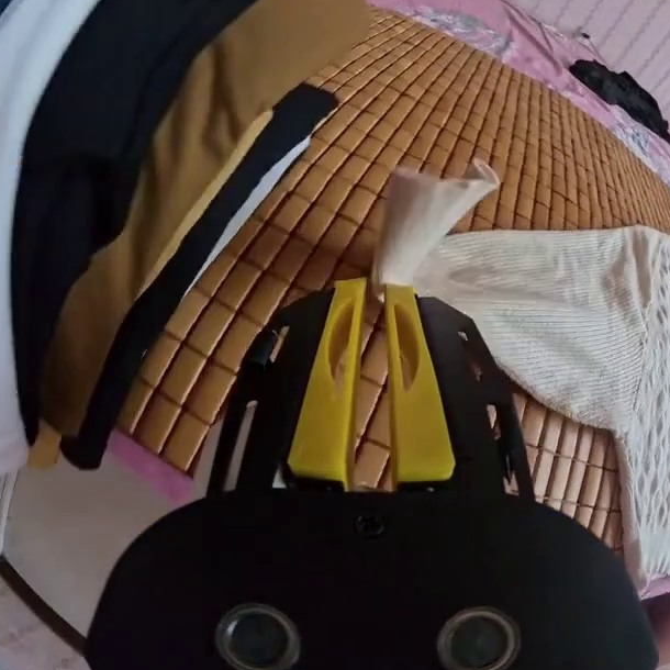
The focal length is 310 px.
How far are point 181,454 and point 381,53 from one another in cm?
59.1

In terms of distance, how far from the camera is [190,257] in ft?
0.583

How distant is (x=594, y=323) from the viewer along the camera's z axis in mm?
250

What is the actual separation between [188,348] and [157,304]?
0.052m

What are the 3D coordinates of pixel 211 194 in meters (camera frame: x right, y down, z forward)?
(-0.072, -0.075, 0.156)

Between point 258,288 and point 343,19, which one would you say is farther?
point 258,288

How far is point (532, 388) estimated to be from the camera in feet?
0.754

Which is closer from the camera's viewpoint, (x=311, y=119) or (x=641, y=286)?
(x=311, y=119)

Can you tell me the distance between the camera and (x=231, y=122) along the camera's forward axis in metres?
0.110

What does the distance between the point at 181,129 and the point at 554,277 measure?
0.334 meters

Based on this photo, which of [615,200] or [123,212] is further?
[615,200]

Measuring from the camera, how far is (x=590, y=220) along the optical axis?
313 mm

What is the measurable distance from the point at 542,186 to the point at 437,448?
1.359 feet

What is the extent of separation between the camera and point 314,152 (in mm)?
281

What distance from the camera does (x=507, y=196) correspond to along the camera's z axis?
0.988 feet

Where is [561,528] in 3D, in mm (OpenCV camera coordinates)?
(41, 40, 44)

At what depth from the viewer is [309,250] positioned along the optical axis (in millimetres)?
251

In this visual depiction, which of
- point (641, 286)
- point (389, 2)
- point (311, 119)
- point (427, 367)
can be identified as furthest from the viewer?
point (389, 2)

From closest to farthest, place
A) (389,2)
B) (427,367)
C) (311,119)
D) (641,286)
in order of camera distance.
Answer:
(427,367), (311,119), (641,286), (389,2)

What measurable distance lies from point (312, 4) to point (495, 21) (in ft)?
3.556

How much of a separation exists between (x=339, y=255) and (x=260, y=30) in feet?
0.593

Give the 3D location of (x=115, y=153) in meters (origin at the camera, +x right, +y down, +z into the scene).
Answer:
(-0.063, -0.046, 0.065)

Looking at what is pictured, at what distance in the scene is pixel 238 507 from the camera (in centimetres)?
5.6
